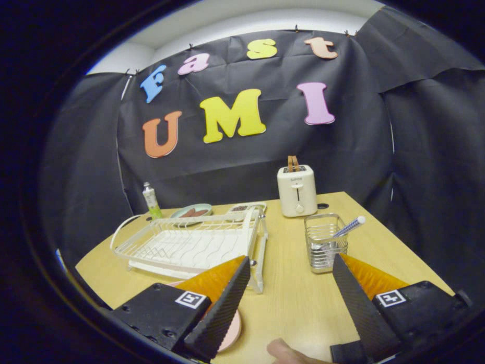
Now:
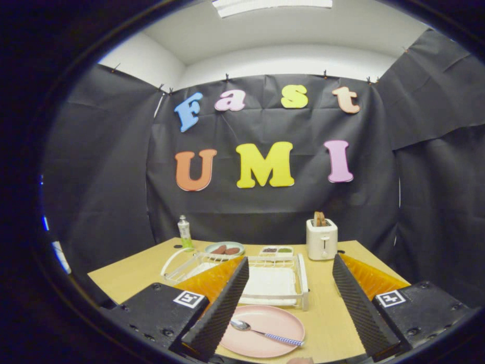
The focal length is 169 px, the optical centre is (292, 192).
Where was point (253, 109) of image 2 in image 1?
[217, 66]
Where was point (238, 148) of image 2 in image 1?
[202, 103]
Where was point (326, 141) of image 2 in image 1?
[300, 84]
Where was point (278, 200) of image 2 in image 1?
[249, 150]
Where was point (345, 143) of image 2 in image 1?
[322, 85]
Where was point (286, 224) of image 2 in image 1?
[259, 176]
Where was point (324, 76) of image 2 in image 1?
[296, 30]
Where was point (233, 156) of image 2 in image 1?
[197, 113]
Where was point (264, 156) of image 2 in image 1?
[230, 106]
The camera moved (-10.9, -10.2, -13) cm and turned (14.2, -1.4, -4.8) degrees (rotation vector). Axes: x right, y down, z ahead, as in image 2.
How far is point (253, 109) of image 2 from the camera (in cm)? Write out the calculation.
In image 1: (217, 66)
Lens distortion: too large to triangulate
Depth by eye: about 96.9 cm
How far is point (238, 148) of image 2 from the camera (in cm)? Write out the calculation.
In image 1: (202, 103)
Lens distortion: too large to triangulate
Depth by eye: about 96.8 cm
